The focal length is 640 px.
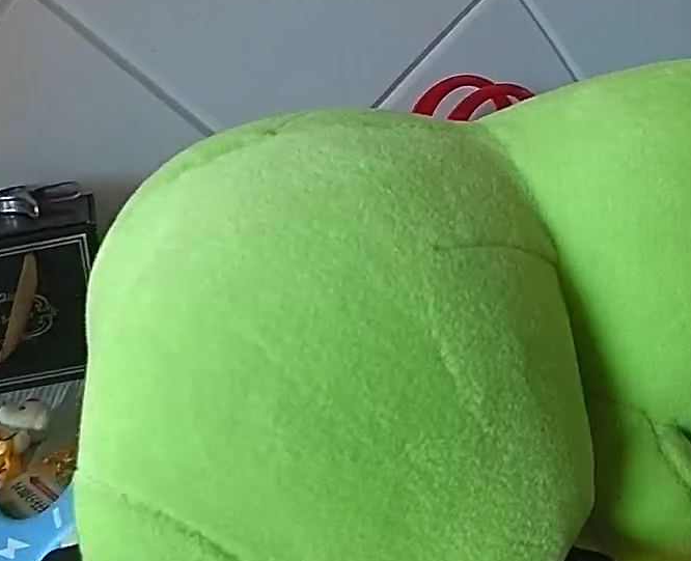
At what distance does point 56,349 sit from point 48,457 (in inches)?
5.93

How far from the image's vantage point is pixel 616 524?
0.10 metres

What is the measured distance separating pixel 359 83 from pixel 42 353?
0.49m

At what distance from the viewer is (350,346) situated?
0.08m

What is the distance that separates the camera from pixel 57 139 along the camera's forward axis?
65.7 cm

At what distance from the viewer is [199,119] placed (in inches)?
28.03

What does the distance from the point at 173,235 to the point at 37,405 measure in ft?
1.79

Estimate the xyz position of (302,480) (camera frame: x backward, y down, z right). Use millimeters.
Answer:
(-76, 25, -5)

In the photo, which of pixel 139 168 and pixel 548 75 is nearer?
pixel 139 168

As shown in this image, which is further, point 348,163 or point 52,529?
point 52,529

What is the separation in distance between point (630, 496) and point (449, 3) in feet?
2.55

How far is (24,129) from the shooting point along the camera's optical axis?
0.64m

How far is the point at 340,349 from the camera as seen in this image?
8.1 centimetres

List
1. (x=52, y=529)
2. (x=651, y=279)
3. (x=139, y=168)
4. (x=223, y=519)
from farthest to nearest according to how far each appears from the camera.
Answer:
(x=139, y=168)
(x=52, y=529)
(x=651, y=279)
(x=223, y=519)

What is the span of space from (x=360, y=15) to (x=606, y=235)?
70.6 centimetres

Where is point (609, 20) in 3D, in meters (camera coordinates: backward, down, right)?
(-0.854, -0.399, 0.401)

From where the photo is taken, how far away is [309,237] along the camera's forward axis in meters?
0.09

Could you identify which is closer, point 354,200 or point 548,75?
point 354,200

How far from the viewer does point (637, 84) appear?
0.372 feet

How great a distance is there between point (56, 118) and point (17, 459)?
0.37 meters

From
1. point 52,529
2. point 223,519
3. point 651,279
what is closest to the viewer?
point 223,519

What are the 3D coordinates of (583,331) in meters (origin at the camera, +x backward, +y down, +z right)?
(-0.101, 0.008, 0.040)

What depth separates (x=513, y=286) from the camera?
0.299 ft
